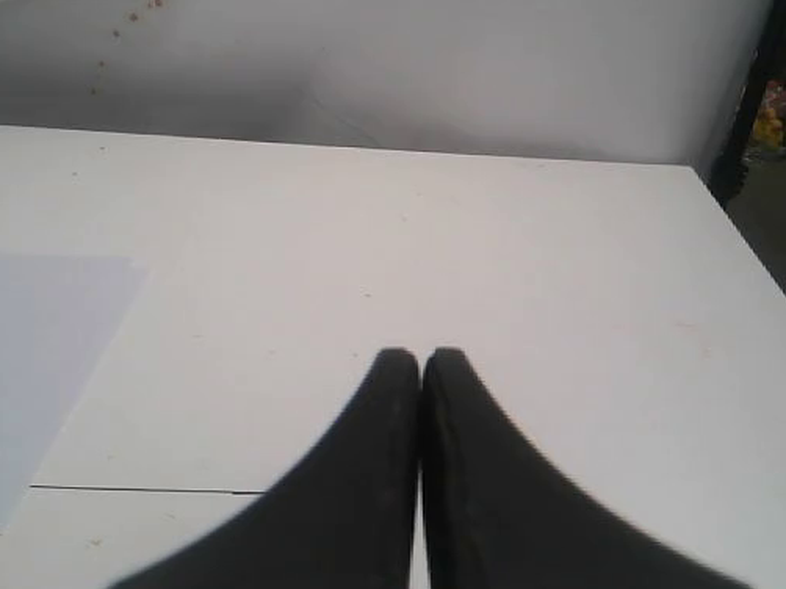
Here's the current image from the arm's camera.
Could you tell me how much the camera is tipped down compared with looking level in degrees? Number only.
35

